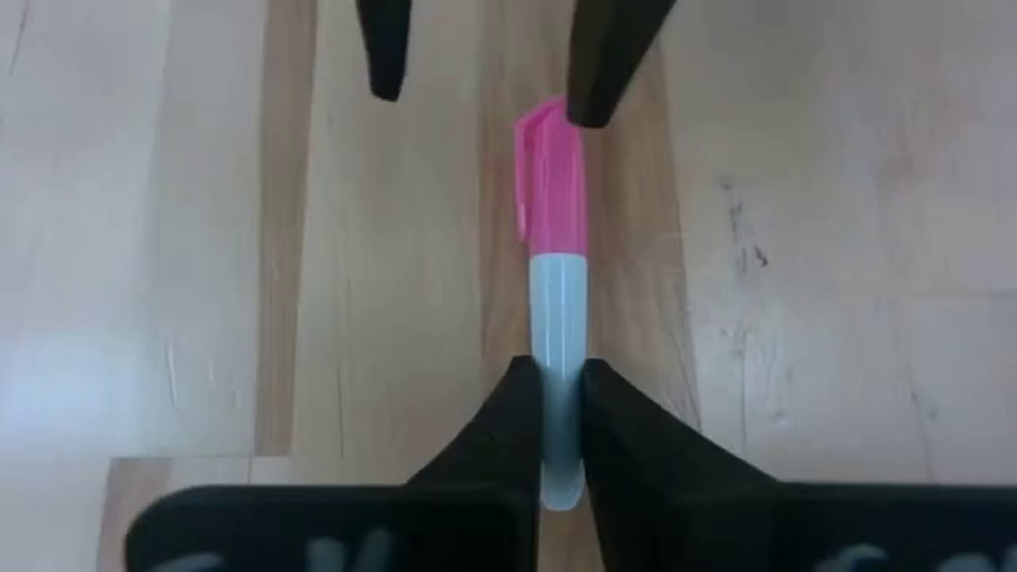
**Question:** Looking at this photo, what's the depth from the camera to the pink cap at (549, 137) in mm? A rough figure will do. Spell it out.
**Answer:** one hundred eight millimetres

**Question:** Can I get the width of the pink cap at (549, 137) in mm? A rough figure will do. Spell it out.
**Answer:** fifteen millimetres

